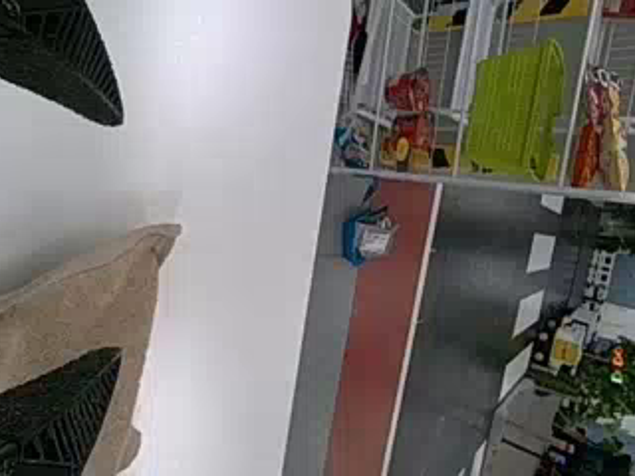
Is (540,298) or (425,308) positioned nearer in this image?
(425,308)

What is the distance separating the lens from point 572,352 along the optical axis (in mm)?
7583

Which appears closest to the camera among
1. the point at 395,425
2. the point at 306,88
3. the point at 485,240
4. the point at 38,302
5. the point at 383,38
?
the point at 38,302

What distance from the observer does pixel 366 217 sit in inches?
82.53

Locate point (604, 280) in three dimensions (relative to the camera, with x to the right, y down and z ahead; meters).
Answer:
(6.975, 1.040, 10.795)

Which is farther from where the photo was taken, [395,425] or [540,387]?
[540,387]

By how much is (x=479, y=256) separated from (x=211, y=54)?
3994 millimetres

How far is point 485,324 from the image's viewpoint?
4.614 meters

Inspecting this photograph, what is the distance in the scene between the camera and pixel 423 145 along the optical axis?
1.470 m

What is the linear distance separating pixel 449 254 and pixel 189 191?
3.210 meters

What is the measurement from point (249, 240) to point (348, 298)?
1.841 meters

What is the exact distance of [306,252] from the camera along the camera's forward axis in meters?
0.493

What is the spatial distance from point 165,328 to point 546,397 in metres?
9.437

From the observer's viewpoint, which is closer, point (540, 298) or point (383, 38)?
point (383, 38)

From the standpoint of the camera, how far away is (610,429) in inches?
293.40

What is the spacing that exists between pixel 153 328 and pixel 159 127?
0.533 ft

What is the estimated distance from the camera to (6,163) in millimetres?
244

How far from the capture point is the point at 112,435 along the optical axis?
1.018ft

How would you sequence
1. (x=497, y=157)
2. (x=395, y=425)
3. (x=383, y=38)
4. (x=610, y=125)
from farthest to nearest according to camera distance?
1. (x=395, y=425)
2. (x=383, y=38)
3. (x=497, y=157)
4. (x=610, y=125)

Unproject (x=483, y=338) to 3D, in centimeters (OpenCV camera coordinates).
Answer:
(175.4, 106.6, 466.0)

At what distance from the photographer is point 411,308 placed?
2.927 meters

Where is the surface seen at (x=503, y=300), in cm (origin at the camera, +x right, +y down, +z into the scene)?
(214.0, 72.4, 508.8)

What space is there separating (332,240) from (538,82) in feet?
3.569
